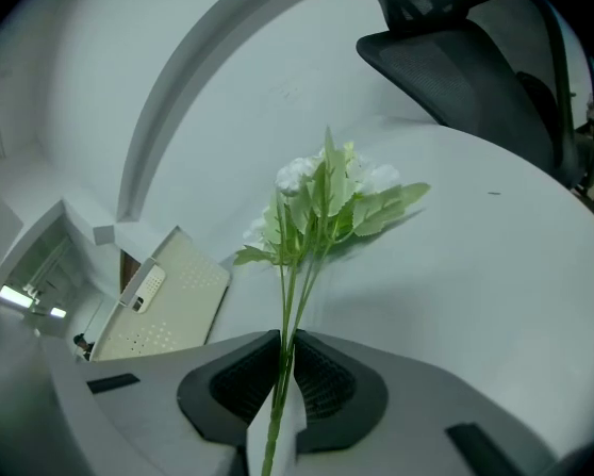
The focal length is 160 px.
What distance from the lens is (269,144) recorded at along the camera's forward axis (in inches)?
28.85

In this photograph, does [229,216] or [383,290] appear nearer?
[383,290]

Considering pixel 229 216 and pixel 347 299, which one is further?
pixel 229 216

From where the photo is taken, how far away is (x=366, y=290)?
121mm

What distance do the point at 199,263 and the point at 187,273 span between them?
2.8 centimetres

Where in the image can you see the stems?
(287, 325)

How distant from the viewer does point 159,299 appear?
0.168 metres

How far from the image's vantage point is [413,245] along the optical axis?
0.118 metres

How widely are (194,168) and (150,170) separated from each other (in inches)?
14.91

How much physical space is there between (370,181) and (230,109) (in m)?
0.836

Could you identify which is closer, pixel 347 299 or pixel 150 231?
pixel 347 299

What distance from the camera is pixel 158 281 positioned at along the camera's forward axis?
0.577ft

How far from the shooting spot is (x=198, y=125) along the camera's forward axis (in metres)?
0.658

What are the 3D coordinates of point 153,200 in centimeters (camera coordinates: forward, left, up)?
(96.7, 109.0, 30.9)

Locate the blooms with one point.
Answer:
(295,176)

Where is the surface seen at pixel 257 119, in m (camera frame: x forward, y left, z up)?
(0.658, 0.178, 0.560)

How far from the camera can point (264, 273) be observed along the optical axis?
233 millimetres

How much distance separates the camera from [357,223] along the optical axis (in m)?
0.137

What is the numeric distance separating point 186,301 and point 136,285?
7.7cm
